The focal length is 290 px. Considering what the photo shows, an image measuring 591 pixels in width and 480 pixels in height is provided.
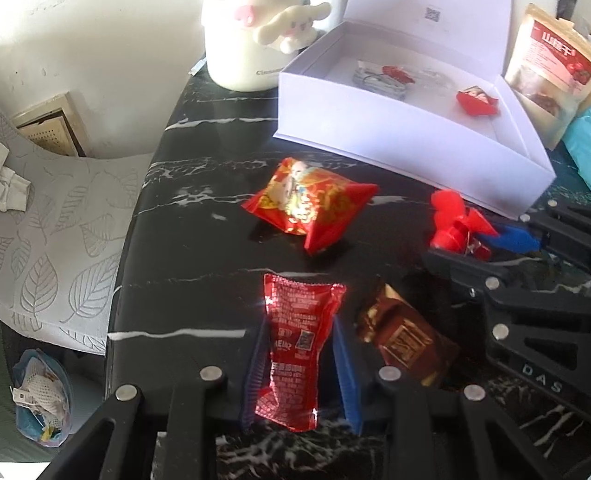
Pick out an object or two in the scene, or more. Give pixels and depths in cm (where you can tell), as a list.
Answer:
- dried-fruit pouch [551,65]
- red fan [456,223]: 14.8 cm
- brown packet [408,338]: 12.7 cm
- red sachet [296,352]: 11.3 cm
- grey leaf-pattern cover [32,223]
- cream cartoon-figure jug [255,37]: 18.0 cm

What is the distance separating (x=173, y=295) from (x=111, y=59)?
653mm

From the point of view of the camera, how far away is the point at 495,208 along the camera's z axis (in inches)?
7.49

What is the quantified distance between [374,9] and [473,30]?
135 millimetres

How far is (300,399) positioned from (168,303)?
0.290 feet

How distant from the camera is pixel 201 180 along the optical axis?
0.194 metres

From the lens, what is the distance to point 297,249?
0.548ft

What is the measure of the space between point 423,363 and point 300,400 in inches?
2.55

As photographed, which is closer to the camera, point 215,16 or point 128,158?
point 215,16

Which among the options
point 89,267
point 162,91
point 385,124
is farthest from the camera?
point 162,91

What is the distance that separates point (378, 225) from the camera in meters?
0.179

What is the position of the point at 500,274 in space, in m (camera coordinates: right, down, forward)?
(0.097, 0.016, 0.109)

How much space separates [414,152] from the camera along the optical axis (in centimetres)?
18.6

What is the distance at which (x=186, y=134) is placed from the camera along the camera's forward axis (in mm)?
224

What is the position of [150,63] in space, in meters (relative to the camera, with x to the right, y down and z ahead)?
(-0.328, -0.398, 0.491)

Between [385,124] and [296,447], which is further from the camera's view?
[385,124]

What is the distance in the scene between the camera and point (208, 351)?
13.2 cm

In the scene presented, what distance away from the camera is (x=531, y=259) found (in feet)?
0.557
